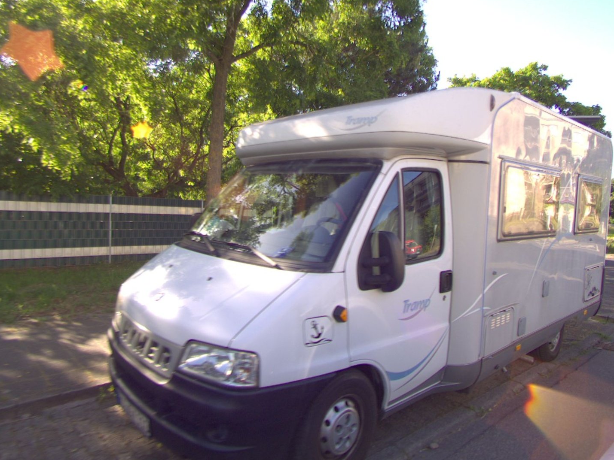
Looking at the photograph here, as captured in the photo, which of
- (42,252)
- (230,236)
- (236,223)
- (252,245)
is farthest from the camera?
(42,252)

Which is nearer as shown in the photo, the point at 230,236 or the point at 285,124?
the point at 230,236

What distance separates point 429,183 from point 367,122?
2.43 ft

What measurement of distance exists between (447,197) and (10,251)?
9.31 m

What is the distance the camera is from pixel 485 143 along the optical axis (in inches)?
125

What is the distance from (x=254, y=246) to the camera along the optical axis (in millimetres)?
2819

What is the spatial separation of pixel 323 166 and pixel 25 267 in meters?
8.58

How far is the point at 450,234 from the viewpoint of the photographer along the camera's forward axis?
10.1 ft

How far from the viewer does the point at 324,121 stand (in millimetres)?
3097

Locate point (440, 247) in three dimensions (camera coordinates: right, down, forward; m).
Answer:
(0.99, 0.12, 3.23)

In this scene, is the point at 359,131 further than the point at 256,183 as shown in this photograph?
No

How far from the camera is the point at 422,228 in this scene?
345 cm

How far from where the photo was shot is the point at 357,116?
9.52 ft

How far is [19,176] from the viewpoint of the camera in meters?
9.30

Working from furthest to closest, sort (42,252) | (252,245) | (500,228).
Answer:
(42,252), (500,228), (252,245)

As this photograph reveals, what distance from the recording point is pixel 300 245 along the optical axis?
274 centimetres

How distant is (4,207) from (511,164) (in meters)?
9.56

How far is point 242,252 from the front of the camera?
2813mm

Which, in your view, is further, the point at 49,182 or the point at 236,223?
the point at 49,182

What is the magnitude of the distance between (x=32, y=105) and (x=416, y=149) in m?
5.28

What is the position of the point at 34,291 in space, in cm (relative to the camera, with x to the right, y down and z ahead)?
(-380, 83, 580)

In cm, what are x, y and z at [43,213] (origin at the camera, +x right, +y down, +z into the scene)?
(-583, -36, 920)

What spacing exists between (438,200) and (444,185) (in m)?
0.14
